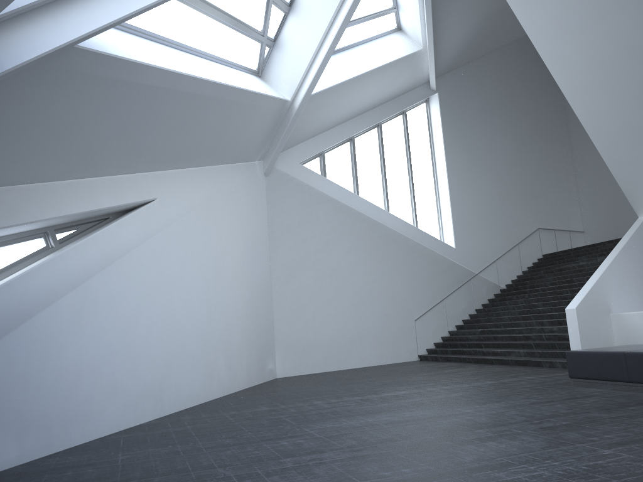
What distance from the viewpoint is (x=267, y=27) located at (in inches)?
496

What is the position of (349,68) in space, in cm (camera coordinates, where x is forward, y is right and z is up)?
(1602, 80, 498)

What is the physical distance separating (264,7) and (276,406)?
27.0 feet

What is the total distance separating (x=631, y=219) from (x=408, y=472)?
21.6 metres

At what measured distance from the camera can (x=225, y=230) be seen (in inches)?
487

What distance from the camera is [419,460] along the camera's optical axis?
487 cm

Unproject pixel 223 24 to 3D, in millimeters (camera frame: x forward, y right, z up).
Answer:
(10813, -1896, 4213)

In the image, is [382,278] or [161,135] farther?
[382,278]

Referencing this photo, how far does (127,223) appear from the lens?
342 inches

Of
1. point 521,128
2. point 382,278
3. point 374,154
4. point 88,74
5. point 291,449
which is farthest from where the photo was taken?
point 521,128

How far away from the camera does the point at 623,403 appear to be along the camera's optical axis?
277 inches

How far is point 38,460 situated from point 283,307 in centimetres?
949

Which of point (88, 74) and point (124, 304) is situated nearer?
point (88, 74)

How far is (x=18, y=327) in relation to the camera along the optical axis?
241 inches

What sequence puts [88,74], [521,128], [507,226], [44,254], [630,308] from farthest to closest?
[521,128] → [507,226] → [630,308] → [44,254] → [88,74]

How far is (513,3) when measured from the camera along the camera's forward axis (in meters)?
12.3

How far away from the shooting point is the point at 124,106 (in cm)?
769

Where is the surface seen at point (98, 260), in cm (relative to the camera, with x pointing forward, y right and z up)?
(773, -310, -27)

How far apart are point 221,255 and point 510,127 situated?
15.7 metres

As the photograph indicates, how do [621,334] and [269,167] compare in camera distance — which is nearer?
[621,334]

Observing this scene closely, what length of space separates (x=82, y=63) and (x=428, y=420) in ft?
19.3

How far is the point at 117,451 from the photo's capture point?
6287mm

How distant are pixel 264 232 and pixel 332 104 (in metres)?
4.30
